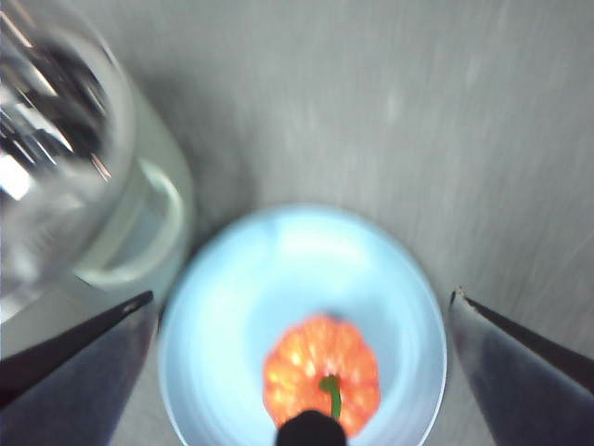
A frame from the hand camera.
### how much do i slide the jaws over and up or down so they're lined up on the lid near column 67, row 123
Left: 7.6 in and up: 0.9 in

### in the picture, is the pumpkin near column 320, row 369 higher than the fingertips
No

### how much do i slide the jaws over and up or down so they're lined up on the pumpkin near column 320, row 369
Right: 0.4 in and down: 4.1 in

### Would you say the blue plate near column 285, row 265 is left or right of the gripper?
Left

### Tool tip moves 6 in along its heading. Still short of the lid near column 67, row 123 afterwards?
Yes

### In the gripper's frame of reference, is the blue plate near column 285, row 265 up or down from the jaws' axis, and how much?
Down: 3.3 in

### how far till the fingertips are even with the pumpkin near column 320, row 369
~3.6 in

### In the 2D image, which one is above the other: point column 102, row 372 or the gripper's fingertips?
The gripper's fingertips

